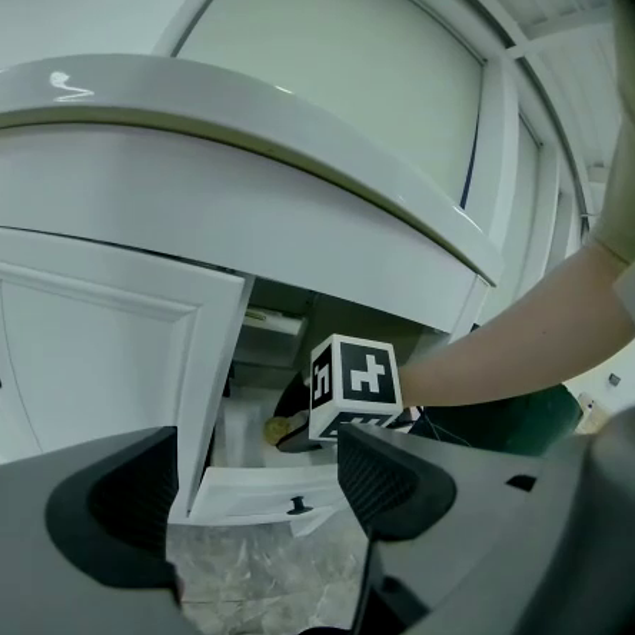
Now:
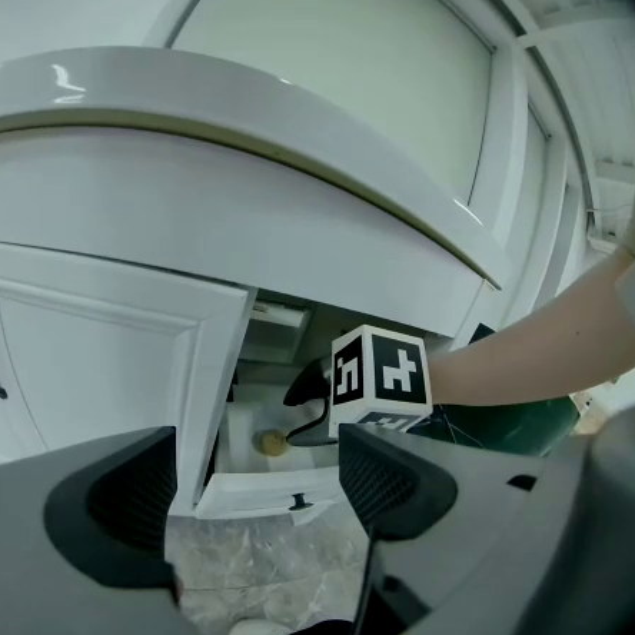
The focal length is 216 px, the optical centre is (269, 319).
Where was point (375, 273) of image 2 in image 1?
[369, 266]
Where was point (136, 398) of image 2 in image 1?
[132, 388]
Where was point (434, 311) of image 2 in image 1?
[430, 307]
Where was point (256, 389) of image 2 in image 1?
[256, 392]
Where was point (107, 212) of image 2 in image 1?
[115, 200]
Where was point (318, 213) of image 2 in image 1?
[312, 206]
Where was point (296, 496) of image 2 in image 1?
[295, 500]
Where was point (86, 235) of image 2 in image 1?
[93, 221]
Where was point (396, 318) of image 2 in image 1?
[396, 312]
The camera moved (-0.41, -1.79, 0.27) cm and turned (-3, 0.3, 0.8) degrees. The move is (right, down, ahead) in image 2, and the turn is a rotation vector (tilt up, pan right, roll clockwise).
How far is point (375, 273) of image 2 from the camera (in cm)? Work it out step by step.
Match in image 1: (369, 266)
Lens distortion: too large to triangulate
Depth ~ 17.2 cm
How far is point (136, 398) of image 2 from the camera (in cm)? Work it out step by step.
Match in image 1: (132, 388)
Lens distortion: too large to triangulate
Depth ~ 18.5 cm
